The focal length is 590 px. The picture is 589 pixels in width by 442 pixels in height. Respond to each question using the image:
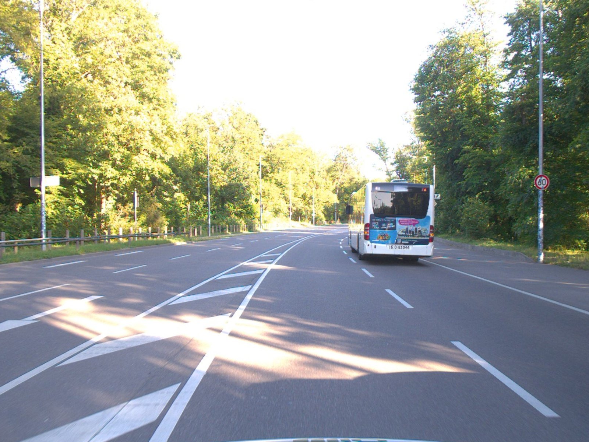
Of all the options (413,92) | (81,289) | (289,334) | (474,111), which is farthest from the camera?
(413,92)

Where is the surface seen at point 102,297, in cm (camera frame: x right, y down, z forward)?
(-393, 149, 1227)

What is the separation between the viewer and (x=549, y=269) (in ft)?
69.7

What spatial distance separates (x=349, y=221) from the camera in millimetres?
32044

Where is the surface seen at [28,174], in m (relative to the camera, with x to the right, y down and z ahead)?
(-13.25, -2.20, 29.92)

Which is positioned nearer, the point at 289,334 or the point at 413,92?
the point at 289,334

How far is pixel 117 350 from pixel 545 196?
84.0 ft

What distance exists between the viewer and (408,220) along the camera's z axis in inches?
810

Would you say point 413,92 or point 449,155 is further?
point 413,92

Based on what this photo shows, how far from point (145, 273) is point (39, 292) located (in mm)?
4607

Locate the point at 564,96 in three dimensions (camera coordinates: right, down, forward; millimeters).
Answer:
(12066, -5280, 26200)

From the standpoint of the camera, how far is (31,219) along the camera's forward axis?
98.7 feet

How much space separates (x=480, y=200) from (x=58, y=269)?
27.9 meters

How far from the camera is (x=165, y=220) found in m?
46.8

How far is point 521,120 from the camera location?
2877cm

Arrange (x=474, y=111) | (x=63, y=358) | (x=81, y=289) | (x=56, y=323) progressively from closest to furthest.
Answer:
(x=63, y=358)
(x=56, y=323)
(x=81, y=289)
(x=474, y=111)

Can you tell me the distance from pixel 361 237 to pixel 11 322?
1549cm

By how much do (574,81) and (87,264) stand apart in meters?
19.5

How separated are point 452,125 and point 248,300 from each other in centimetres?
3767

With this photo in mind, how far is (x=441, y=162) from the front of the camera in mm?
46875

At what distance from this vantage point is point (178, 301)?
11.8 metres

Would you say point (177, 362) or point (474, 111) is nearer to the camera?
point (177, 362)

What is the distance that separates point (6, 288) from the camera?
14.2 metres
